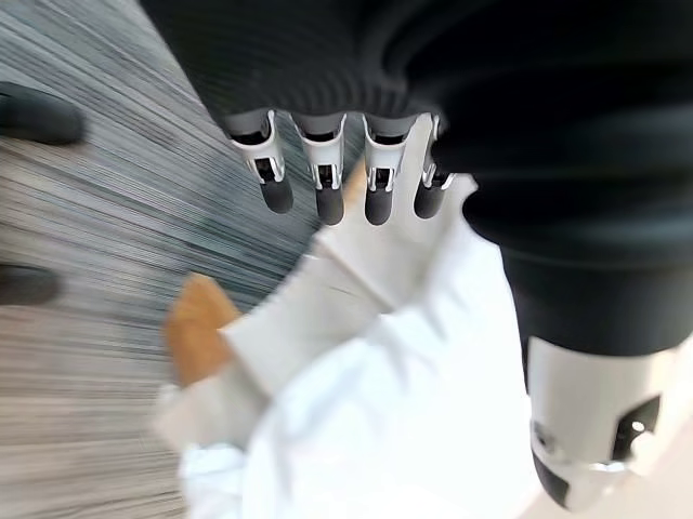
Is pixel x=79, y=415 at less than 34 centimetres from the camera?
No
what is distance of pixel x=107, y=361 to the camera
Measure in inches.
25.8 inches
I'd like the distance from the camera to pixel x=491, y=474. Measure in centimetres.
27.1 centimetres
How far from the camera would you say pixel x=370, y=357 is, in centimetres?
27.6 centimetres
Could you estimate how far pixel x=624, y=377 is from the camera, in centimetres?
6.6 centimetres
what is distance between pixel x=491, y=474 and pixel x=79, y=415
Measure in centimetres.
77.3 centimetres
